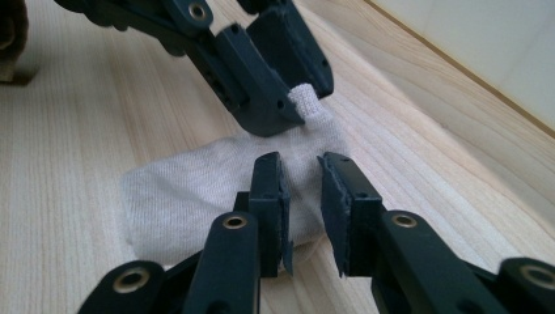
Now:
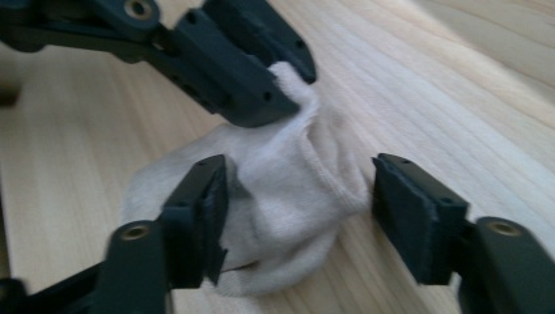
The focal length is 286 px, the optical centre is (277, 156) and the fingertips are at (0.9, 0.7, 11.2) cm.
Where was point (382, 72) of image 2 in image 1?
[352, 117]
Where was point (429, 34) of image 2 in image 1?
[390, 96]
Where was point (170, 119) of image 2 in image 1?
[163, 127]
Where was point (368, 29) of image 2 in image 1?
[343, 84]
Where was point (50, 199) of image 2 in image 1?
[22, 183]
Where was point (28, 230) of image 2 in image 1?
out of view
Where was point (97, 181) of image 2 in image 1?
[78, 172]
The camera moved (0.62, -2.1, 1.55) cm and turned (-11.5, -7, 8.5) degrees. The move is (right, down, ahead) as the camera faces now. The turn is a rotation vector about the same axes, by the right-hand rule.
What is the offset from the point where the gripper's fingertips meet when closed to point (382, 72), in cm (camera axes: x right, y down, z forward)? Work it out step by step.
Match in image 1: (352, 117)
Lens distortion: small
Corrected for the turn = (352, 117) rotated by (11.5, 7, -8.5) degrees = (384, 38)
Parallax in y = 38 - 72 = -34 px
Pixels from centre = 38 - 156 = -118 px
Depth = (focal length * move down - pixels from centre * move ahead) / parallax = (286 * (-2.1) - (-118) * 1.55) / (-34) = (-600.6 - (-182.9)) / (-34) = -417.7 / (-34) = 12.3 cm
Right of the camera = (x - centre x) * depth / focal length = (382 - 277) * 12.3 / 286 = 4.5 cm
Down from the camera = (y - centre y) * depth / focal length = (72 - 156) * 12.3 / 286 = -3.6 cm
From the fingertips = (right, down, depth) - fingertips = (4.5, -3.6, 12.3) - (0.9, 0.7, 11.2) = (3.6, -4.3, 1.1) cm
Would the fingertips close on that exact spot? no
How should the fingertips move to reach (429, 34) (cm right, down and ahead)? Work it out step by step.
Match in image 1: (390, 96)
Lens distortion: small
Corrected for the turn = (390, 96) rotated by (11.5, 7, -8.5) degrees = (427, 5)
Parallax in y = 5 - 34 = -29 px
Pixels from centre = 5 - 156 = -151 px
Depth = (focal length * move down - pixels from centre * move ahead) / parallax = (286 * (-2.1) - (-151) * 1.55) / (-29) = (-600.6 - (-234.05)) / (-29) = -366.55 / (-29) = 12.6 cm
Right of the camera ≈ 6.8 cm
Down from the camera ≈ -5.5 cm
From the fingertips = (right, down, depth) - fingertips = (6.8, -5.5, 12.6) - (0.9, 0.7, 11.2) = (5.9, -6.2, 1.4) cm
Would the fingertips close on that exact spot? no
